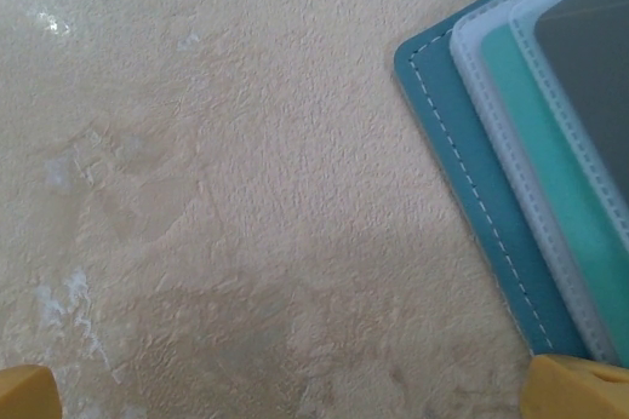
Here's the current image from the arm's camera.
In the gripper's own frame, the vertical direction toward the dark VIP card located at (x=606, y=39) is up.
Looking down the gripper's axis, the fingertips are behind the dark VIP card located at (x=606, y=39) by 20 millimeters.
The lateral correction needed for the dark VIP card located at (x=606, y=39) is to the right.
